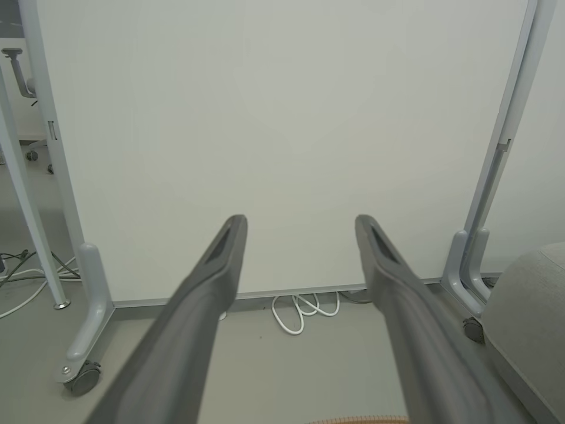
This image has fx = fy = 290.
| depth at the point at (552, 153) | 71cm. |
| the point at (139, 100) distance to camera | 57cm. |
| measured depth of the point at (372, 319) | 80cm. |
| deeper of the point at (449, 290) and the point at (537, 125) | The point at (449, 290). |
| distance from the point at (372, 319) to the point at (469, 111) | 60cm. |
